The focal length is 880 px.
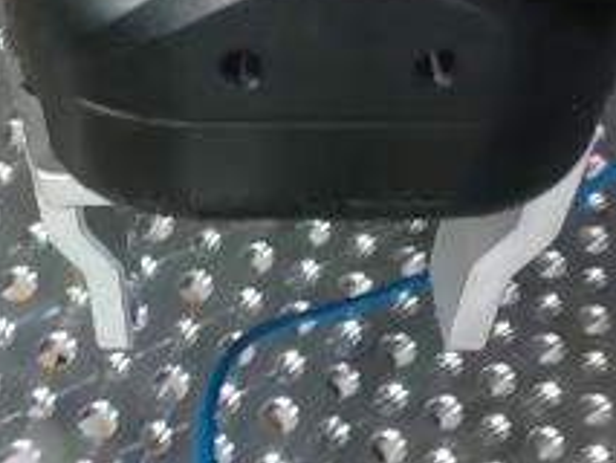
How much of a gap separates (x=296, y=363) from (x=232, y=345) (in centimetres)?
1.8

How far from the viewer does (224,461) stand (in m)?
0.203

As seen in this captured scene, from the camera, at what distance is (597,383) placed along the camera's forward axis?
24.9 centimetres

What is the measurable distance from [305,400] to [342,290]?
3.4 centimetres

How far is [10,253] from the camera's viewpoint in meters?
0.212

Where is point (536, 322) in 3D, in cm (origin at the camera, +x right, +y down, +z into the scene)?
(6.4, 2.6, 25.3)

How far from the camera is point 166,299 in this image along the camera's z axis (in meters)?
0.219

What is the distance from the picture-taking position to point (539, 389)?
242 mm

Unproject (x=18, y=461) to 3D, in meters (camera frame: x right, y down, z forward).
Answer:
(-0.064, 0.051, 0.187)

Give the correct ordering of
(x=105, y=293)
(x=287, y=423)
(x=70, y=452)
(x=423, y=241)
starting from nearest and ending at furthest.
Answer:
(x=105, y=293) → (x=70, y=452) → (x=287, y=423) → (x=423, y=241)

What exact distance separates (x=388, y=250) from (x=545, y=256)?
0.163 ft

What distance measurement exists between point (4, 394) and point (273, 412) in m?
0.064

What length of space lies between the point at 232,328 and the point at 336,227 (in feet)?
0.150

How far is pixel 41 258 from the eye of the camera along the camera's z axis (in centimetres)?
21.3

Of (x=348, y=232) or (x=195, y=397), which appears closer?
(x=195, y=397)

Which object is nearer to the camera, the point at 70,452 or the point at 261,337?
the point at 70,452

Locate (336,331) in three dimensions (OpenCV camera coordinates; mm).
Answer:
(8, 26, 231)

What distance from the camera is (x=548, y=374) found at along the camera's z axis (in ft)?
0.803

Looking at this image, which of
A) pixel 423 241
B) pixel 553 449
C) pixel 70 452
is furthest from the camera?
pixel 423 241

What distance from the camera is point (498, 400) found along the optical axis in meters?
0.236

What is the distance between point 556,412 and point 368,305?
5.7cm

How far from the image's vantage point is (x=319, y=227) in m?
0.245

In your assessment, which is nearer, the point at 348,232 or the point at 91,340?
the point at 91,340
